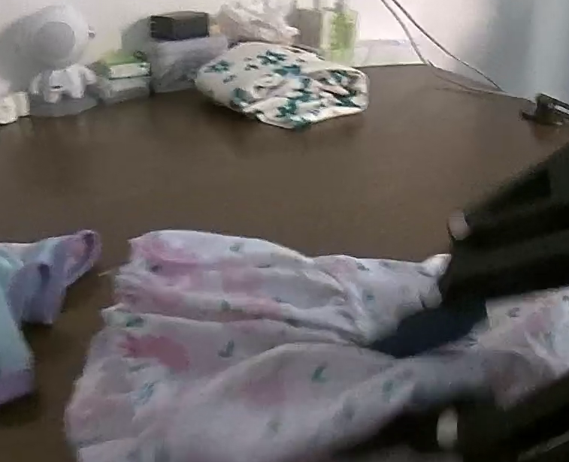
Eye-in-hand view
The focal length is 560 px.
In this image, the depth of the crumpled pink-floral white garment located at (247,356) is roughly 181 mm.
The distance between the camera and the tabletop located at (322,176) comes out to 448 mm.
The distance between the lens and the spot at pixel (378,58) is 840 mm.
